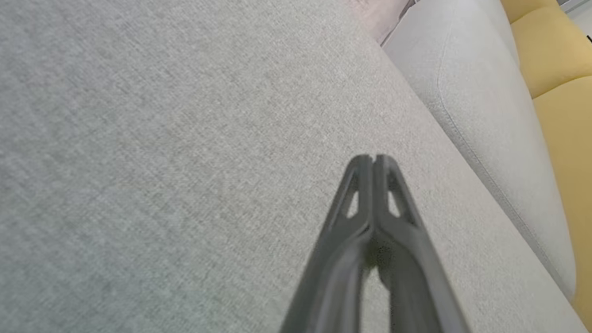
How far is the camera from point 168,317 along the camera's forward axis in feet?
0.452

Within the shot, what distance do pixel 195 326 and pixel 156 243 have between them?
1.22 inches

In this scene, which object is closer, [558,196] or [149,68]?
[149,68]

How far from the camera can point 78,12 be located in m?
0.159

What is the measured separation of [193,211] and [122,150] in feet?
0.108

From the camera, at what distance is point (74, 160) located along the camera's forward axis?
0.138m

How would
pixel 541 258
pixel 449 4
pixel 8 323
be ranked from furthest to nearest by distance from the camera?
pixel 449 4
pixel 541 258
pixel 8 323

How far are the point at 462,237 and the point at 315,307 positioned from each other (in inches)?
10.55

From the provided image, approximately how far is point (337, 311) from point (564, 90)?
1.694 metres

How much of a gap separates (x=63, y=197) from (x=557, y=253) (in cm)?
79.5

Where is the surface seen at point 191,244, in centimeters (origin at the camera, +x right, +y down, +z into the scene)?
(-3.7, 2.8, 15.2)

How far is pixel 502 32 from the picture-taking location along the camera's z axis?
1.559 m

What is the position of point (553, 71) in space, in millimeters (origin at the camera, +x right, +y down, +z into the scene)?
(1113, -412, 1493)

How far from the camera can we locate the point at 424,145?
33.0cm

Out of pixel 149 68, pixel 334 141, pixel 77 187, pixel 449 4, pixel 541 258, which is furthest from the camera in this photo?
pixel 449 4

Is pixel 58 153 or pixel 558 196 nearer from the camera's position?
pixel 58 153

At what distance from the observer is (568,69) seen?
142.3cm

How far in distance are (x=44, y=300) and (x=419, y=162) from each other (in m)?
0.249

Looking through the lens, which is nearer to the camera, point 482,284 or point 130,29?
point 130,29

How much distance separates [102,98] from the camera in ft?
0.496

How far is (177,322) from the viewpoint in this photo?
13.9 cm

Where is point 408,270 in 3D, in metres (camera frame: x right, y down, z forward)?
(0.020, 0.019, 0.069)

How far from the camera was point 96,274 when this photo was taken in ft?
0.427
